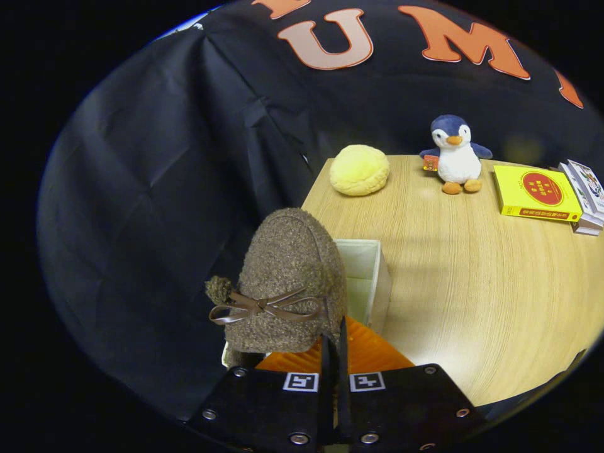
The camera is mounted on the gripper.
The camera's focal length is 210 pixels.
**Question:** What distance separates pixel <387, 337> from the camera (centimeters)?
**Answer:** 30.6 centimetres

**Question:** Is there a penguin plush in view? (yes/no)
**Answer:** Yes

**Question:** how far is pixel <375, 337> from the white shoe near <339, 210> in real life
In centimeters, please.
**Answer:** Not visible

